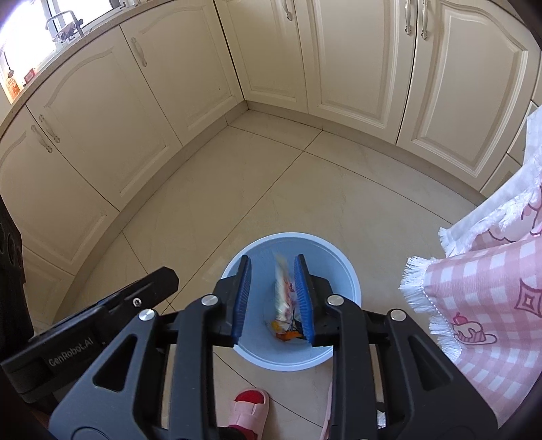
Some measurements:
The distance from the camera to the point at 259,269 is 44.1 cm.
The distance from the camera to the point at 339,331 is 6.2 cm.
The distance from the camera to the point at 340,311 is 6.9 cm.
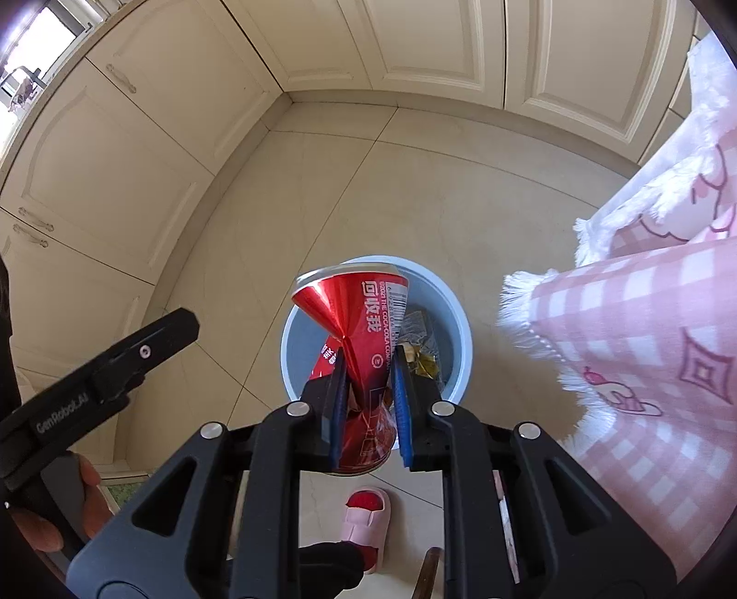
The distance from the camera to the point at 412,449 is 6.8 cm.
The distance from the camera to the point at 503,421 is 47.0 cm.
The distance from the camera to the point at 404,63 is 59.4 cm.
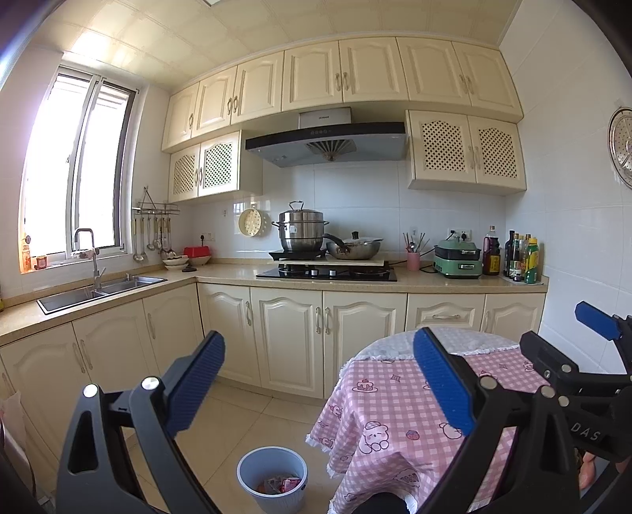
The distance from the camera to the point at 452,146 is 112.0 cm.
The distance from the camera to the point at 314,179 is 169.0 cm.
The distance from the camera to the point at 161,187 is 161.9 cm.
